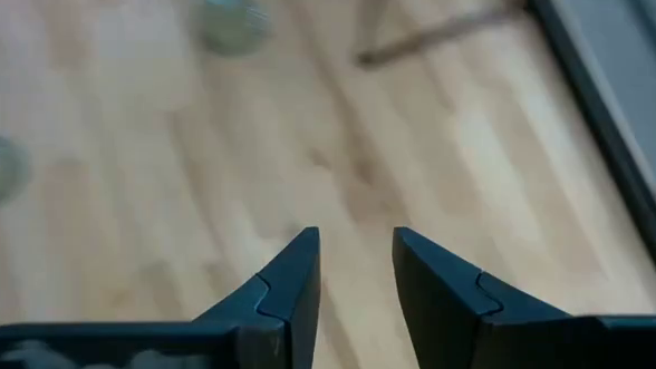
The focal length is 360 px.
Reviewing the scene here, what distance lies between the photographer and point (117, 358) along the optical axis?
0.109 ft

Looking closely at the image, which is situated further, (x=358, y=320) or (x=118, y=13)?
(x=118, y=13)

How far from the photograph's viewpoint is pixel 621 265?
360mm

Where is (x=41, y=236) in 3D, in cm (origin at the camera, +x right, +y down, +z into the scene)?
(-27.0, 4.9, 33.9)

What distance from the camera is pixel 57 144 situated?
35.2 cm

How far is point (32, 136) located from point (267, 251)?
0.836 ft

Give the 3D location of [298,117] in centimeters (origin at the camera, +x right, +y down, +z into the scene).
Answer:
(-3.0, -6.7, 36.6)

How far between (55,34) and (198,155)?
195 millimetres

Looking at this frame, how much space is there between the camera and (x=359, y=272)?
349 mm

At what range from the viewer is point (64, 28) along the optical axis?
1.205ft

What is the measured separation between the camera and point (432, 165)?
0.36m

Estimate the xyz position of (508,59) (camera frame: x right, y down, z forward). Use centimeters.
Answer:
(19.2, -13.3, 38.3)

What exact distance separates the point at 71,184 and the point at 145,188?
7.0 centimetres

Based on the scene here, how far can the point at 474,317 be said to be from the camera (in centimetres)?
6.1

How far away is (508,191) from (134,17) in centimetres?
42.2

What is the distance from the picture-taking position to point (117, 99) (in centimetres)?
36.0

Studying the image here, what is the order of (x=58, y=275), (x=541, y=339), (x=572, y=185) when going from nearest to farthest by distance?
(x=541, y=339) < (x=58, y=275) < (x=572, y=185)

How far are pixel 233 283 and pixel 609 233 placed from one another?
0.38 metres

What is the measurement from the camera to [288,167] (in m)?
0.36

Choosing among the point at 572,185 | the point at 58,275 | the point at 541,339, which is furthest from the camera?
the point at 572,185

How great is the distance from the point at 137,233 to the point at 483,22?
1.360ft

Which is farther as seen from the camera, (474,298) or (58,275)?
(58,275)

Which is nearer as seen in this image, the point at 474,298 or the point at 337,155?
the point at 474,298
